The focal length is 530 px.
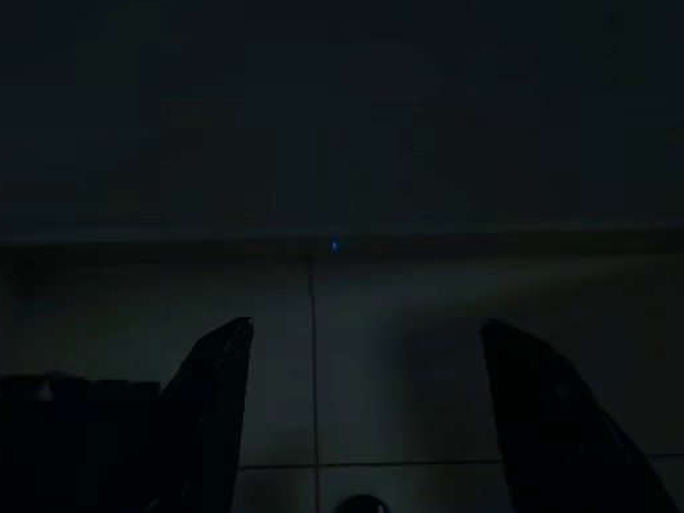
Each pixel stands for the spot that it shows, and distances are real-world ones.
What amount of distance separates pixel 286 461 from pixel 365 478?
103 mm

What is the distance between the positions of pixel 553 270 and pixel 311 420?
1.391 feet

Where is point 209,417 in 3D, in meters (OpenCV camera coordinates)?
(-0.020, 0.024, 0.077)

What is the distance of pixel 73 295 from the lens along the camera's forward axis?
75.7 cm

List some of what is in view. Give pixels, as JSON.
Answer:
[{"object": "tiled floor", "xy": [408, 355]}]

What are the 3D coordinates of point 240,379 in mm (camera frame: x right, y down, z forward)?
(-19, 23, 98)

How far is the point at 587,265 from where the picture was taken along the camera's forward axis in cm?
79.9

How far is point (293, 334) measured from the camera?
27.73 inches

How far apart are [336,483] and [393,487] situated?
0.241ft

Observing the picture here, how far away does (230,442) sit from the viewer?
9.0 centimetres

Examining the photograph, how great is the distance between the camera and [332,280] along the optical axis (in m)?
0.730

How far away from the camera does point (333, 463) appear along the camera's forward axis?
25.92 inches

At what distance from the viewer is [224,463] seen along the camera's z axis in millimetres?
85

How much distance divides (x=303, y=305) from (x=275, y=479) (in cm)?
22.7

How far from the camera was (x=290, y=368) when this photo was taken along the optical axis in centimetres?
69.0
